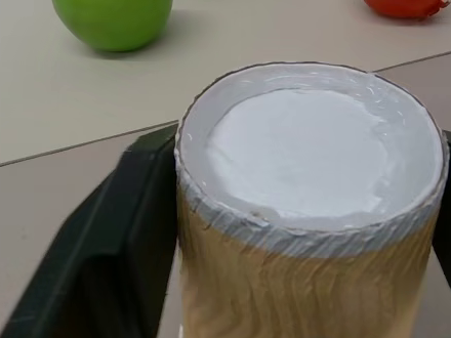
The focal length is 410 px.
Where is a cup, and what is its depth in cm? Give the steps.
Pixel: (312, 164)
Opposite edges: (178, 208), (438, 208)
Span in the image = 438 - 178 = 260 px
Actual span: about 4.8 cm
Distance = focal length * actual span / span in the image = 410 * 4.8 / 260 = 7.6 cm
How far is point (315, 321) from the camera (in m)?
0.070
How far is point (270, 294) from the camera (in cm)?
6.9
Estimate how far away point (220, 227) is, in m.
0.068
